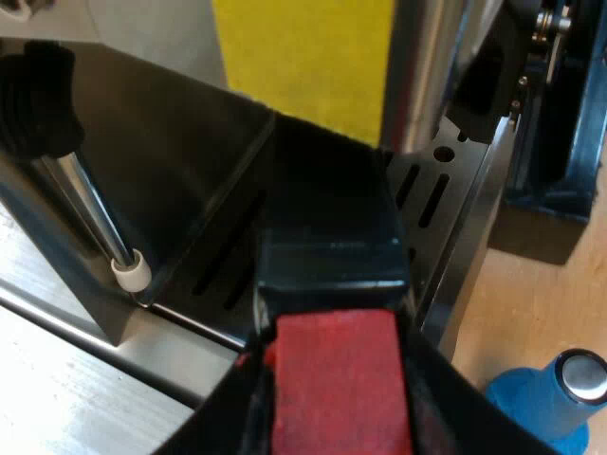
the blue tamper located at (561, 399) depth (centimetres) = 22.9
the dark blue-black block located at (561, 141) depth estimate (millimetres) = 139
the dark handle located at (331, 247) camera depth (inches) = 3.8
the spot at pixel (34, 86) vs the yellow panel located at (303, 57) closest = yellow panel located at (303, 57)
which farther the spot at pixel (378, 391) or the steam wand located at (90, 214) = steam wand located at (90, 214)
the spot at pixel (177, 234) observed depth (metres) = 0.262
